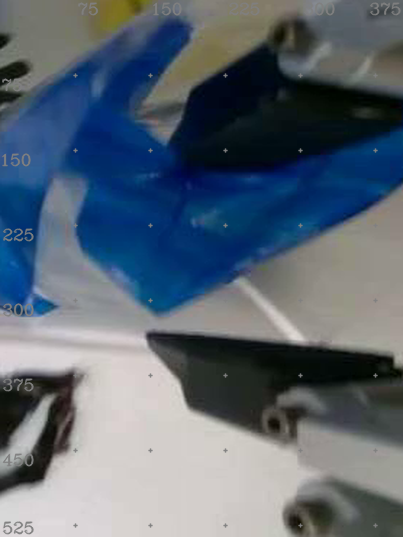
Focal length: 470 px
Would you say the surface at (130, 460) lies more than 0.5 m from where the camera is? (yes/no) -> No
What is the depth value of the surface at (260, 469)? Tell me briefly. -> About 0.242 m.
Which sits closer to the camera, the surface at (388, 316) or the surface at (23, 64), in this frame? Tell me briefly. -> Closer: the surface at (23, 64)
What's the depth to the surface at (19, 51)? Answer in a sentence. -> It's about 0.233 m away.
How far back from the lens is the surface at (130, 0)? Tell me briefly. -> Close to 0.255 m.
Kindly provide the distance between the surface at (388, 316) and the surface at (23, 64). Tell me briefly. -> Straight line: 0.203 m.
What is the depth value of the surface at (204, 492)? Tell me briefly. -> 0.230 m, roughly.
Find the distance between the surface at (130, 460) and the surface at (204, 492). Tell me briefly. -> Straight line: 0.035 m.
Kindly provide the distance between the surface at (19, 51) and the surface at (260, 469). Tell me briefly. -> About 0.230 m apart.
